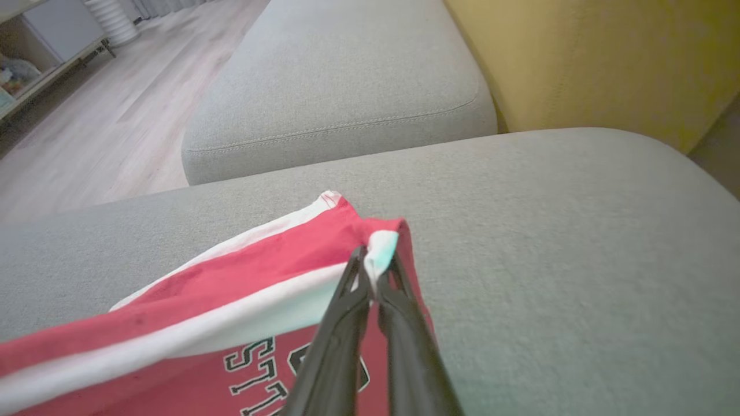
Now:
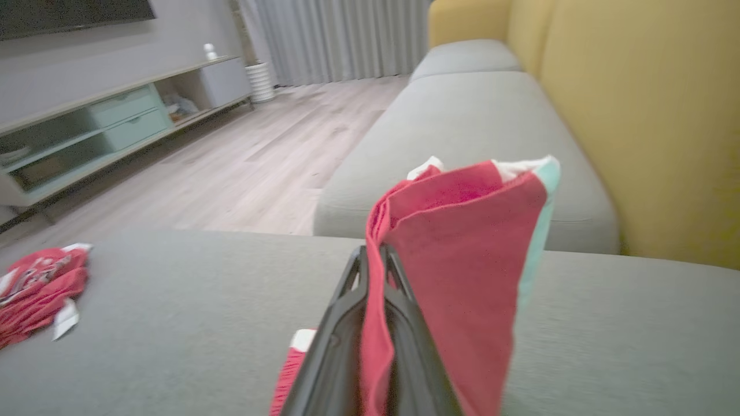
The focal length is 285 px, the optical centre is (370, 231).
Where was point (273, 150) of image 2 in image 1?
[149, 101]
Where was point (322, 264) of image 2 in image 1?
[170, 218]
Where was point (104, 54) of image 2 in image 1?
out of view
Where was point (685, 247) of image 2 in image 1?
[553, 114]
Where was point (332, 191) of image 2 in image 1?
[192, 131]
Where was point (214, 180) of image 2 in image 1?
[86, 153]
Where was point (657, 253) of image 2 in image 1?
[531, 127]
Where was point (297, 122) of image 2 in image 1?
[171, 61]
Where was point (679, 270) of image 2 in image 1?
[537, 136]
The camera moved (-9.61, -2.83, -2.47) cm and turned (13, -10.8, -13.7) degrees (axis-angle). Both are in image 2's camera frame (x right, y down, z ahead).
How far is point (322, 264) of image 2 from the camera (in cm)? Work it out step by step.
In image 1: (170, 218)
Lens distortion: small
With the camera's turn undone = (170, 218) rotated by (-13, 10.8, 13.7) degrees = (242, 244)
Shift in x = 242 − 322 = -80 px
Pixels from centre = 242 − 370 = -128 px
Depth = (focal length × move right − pixels from centre × move ahead) / shift = (285 × (-9.61) − (-128) × (-2.47)) / (-80) = (-2738.85 − 316.16) / (-80) = -3055.01 / (-80) = 38.2 cm
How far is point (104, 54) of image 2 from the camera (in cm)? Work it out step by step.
In image 1: out of view, so can't triangulate
Depth by eye ≈ 187.6 cm
